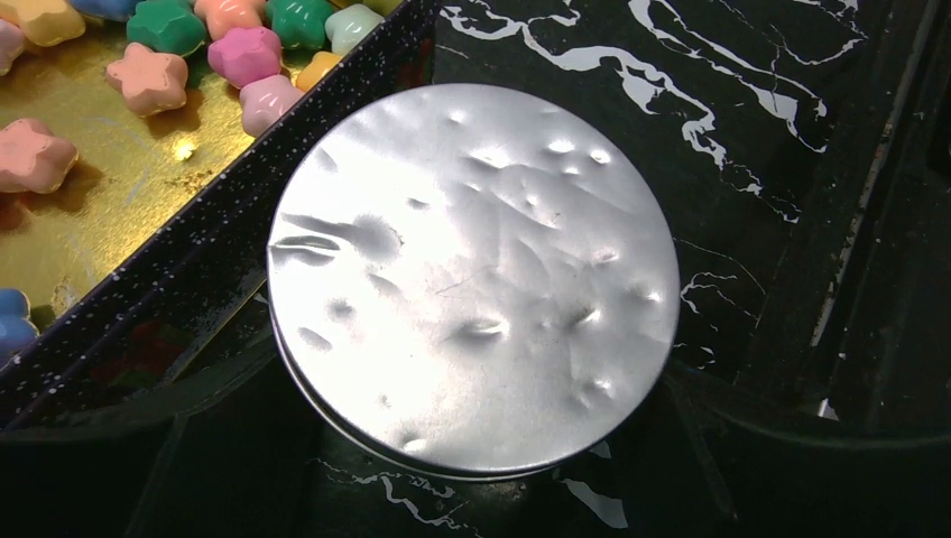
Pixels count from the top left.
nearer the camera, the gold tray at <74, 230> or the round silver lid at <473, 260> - The round silver lid
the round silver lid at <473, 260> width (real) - 3.1 inches
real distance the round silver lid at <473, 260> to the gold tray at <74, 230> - 5.4 inches
